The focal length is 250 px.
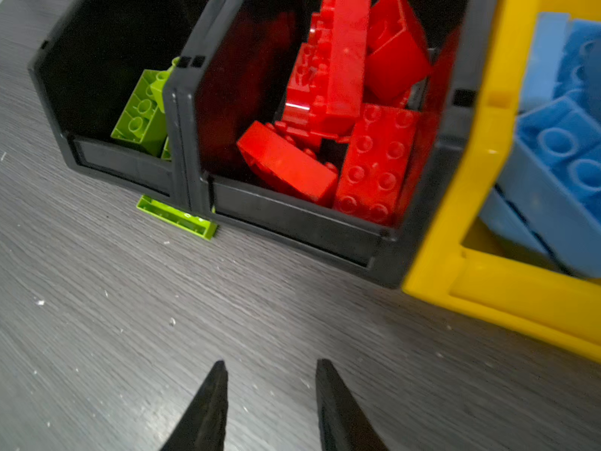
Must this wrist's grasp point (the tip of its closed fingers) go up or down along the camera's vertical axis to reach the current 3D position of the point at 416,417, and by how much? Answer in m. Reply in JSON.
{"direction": "down", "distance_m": 0.038}

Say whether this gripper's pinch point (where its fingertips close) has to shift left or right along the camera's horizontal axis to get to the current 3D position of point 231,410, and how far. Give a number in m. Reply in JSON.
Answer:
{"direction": "left", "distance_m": 0.029}

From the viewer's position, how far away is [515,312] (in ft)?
0.34

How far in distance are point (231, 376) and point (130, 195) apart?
155 mm

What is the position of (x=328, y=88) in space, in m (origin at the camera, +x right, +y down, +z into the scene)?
(0.014, -0.070, 0.140)

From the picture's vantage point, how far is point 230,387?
5.68 inches

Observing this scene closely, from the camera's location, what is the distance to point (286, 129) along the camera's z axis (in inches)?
6.33

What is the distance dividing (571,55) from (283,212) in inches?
6.53

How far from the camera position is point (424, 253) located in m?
0.11

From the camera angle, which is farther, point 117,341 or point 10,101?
point 10,101

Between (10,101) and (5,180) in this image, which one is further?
(10,101)

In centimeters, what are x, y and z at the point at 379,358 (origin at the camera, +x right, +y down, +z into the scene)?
(4.2, 6.7, 14.1)

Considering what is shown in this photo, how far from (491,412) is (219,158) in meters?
0.18

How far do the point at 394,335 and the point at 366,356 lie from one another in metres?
0.02

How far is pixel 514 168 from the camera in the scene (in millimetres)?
119

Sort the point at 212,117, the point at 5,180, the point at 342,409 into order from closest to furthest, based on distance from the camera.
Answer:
1. the point at 342,409
2. the point at 212,117
3. the point at 5,180

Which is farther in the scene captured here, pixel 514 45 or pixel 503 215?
pixel 503 215

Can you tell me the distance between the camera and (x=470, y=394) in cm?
13.2

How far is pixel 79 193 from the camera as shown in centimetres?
20.5

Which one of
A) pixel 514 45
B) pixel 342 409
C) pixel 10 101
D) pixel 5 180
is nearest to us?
pixel 342 409

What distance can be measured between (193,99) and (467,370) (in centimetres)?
18.0

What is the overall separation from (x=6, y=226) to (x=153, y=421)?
0.736 ft

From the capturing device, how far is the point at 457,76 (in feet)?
0.30

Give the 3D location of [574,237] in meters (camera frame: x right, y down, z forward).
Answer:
(0.103, 0.004, 0.108)

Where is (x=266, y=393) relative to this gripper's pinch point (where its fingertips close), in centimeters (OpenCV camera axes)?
(-0.9, 3.8, 4.8)

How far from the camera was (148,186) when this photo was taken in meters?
0.15

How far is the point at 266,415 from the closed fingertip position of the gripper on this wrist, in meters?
0.07
